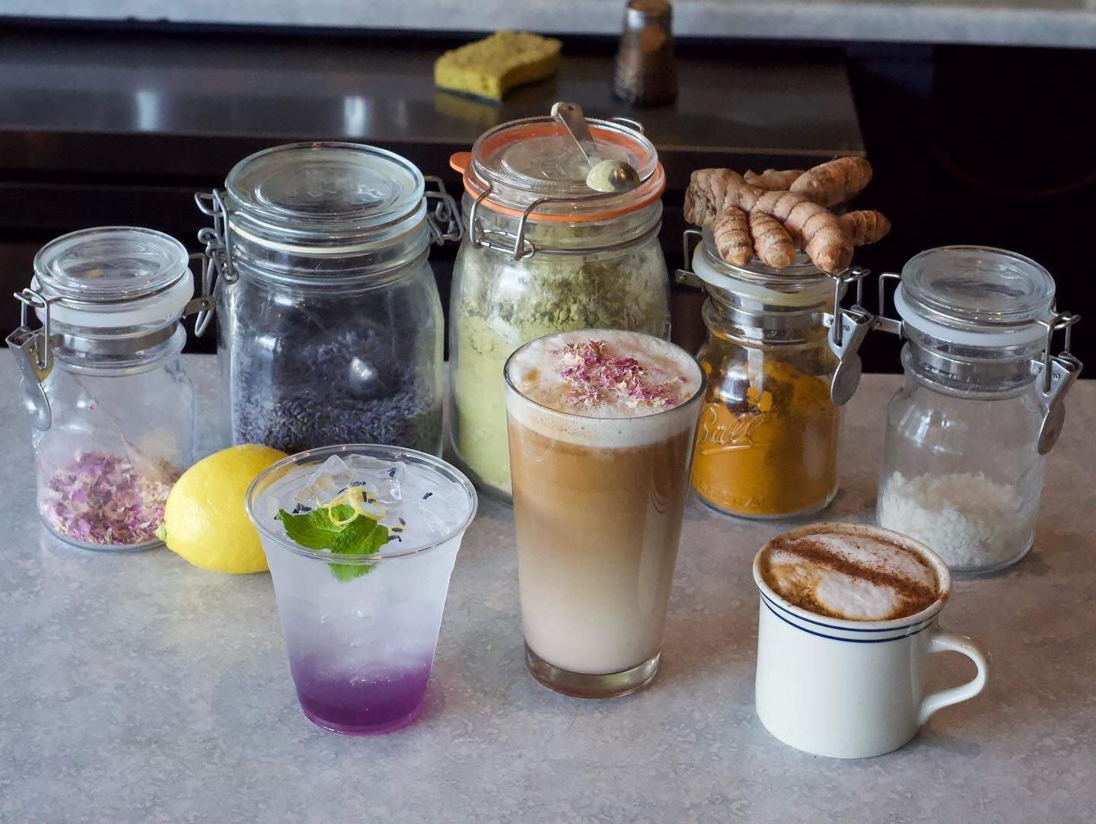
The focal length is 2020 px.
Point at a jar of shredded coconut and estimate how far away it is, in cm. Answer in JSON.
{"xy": [973, 405], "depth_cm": 97.6}
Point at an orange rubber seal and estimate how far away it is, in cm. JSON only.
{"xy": [546, 129], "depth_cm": 104.5}
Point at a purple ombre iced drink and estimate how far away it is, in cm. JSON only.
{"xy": [361, 589], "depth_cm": 85.8}
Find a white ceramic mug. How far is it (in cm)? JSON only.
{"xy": [854, 666], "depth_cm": 85.7}
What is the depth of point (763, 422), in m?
1.005
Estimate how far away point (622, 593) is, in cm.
89.4
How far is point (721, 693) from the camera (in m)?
0.912
